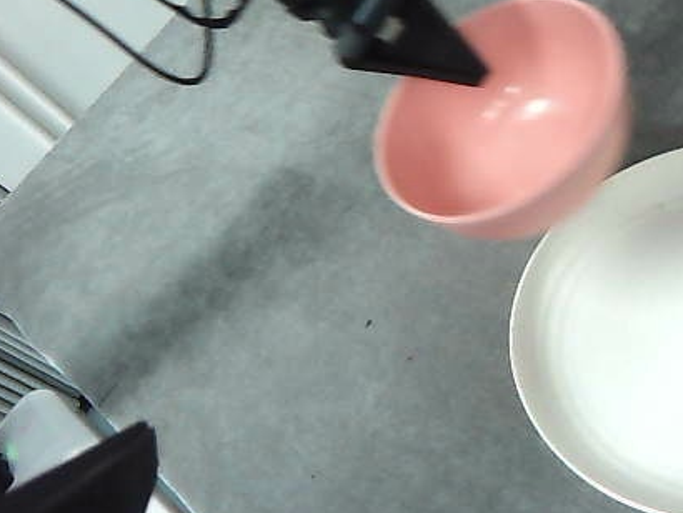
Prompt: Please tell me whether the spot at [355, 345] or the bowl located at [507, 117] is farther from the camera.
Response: the spot at [355, 345]

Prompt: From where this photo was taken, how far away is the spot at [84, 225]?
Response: 70.6 centimeters

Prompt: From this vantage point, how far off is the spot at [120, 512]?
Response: 11.5 centimeters

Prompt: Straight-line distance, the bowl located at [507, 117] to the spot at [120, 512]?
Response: 33.1 centimeters

